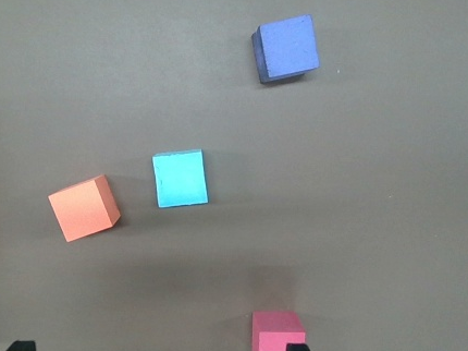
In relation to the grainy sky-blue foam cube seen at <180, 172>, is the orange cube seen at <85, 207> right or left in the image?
left

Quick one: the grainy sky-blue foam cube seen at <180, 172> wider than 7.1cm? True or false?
false

